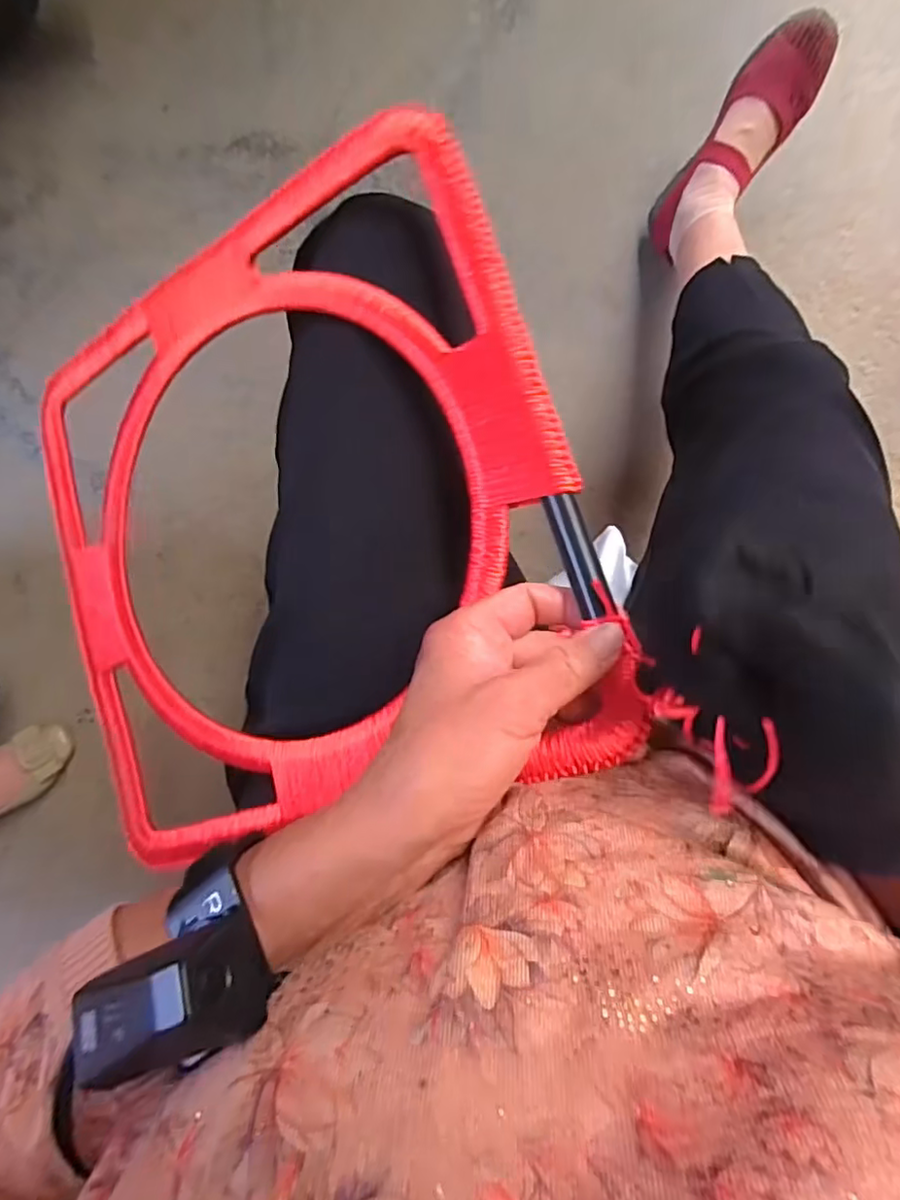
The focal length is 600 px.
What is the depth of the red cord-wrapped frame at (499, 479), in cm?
33.3
